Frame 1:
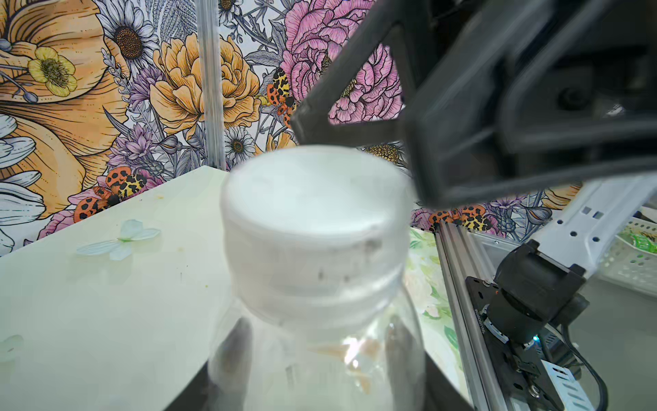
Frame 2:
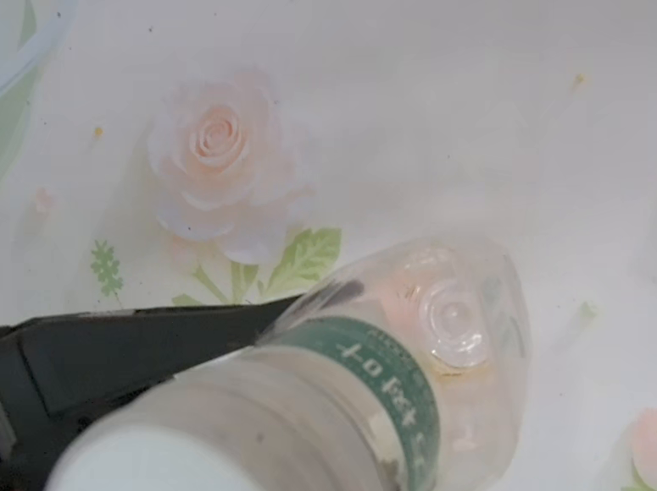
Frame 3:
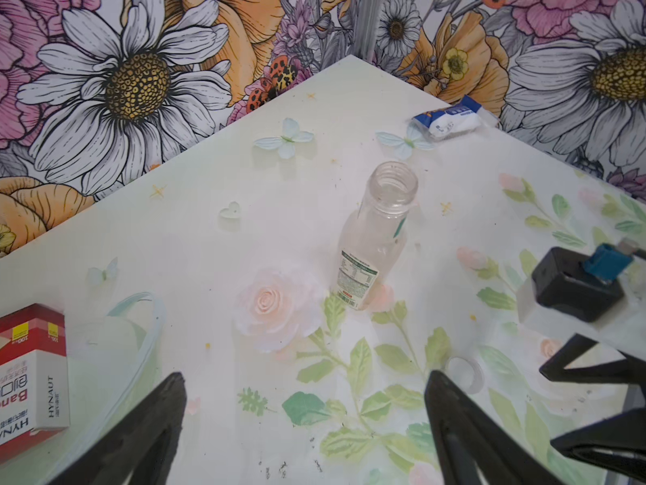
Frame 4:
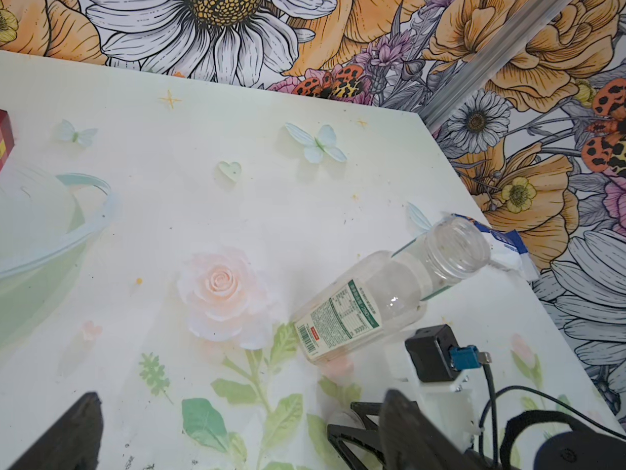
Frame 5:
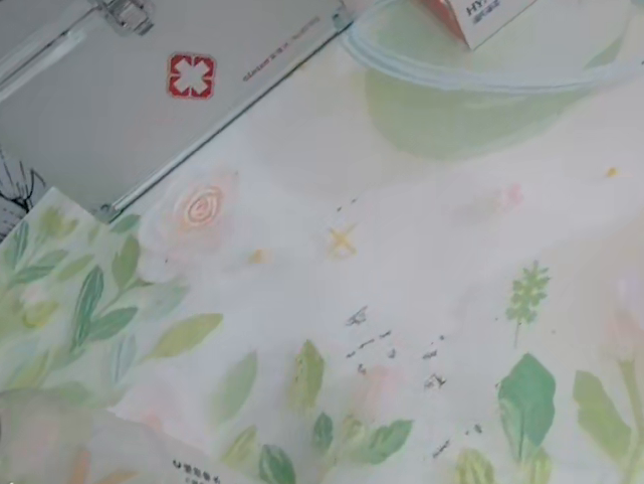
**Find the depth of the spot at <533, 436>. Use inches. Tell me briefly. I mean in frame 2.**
About 11.6 in.

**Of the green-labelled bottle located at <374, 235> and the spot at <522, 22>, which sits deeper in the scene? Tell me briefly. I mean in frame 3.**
The spot at <522, 22> sits farther back.

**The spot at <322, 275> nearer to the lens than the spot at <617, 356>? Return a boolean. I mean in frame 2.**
false

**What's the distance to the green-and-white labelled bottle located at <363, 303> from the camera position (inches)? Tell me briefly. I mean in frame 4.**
Roughly 11.8 in from the viewpoint.

